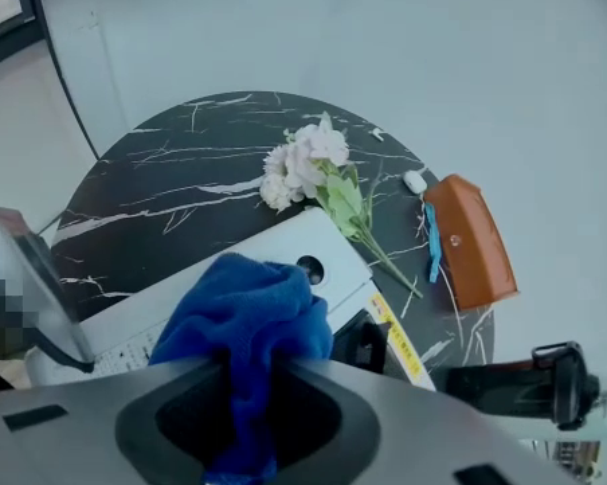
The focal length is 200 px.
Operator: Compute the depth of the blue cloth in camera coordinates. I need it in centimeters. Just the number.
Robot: 9.1
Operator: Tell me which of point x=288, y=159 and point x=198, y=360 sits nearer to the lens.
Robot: point x=198, y=360
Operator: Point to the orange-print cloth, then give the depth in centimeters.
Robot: no orange-print cloth visible
